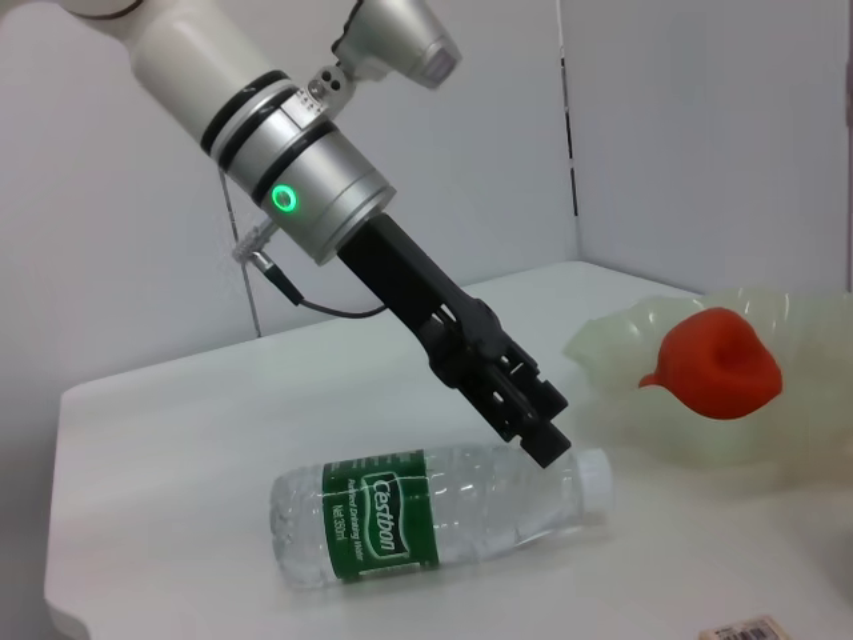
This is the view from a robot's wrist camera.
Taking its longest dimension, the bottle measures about 6.9 inches.
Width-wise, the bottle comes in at 2.3 inches.
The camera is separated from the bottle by 15.7 inches.
